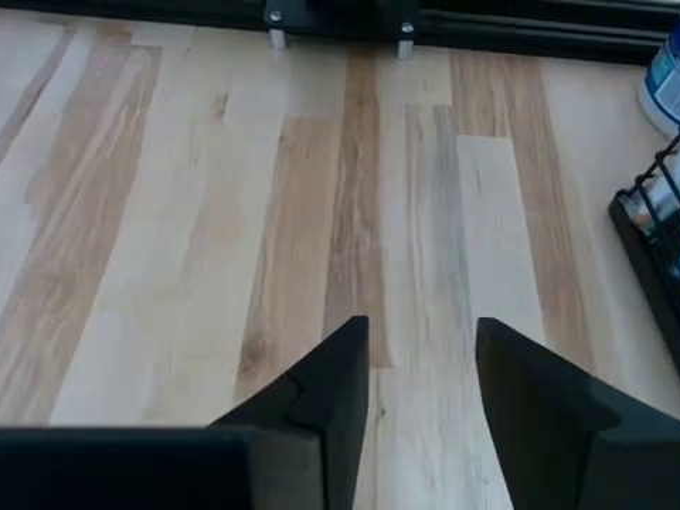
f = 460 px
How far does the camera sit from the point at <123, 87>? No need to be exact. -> approximately 36 cm
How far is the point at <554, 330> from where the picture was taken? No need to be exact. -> approximately 27 cm
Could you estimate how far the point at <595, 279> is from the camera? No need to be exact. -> approximately 28 cm
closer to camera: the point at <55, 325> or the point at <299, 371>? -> the point at <299, 371>
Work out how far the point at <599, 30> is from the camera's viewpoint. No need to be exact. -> approximately 40 cm
